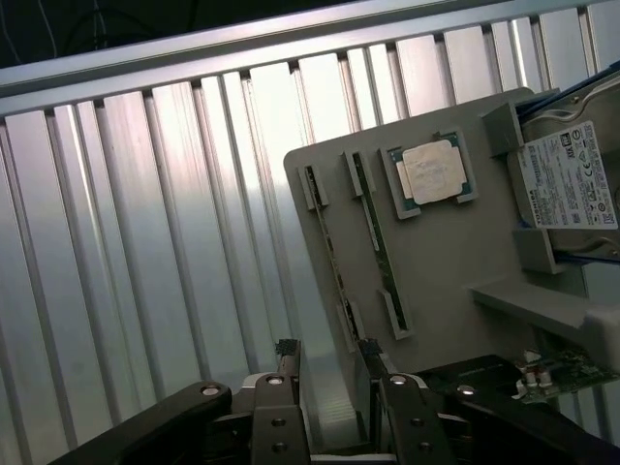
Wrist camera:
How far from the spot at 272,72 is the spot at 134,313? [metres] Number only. 0.224
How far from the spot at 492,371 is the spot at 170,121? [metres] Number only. 0.299
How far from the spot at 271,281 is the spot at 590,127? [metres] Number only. 0.230
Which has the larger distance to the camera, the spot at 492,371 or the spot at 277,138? spot at 277,138
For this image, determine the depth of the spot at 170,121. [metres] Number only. 0.304
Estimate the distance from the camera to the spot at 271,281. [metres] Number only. 0.306
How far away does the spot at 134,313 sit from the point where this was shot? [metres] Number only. 0.306
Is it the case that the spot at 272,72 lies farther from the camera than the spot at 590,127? yes
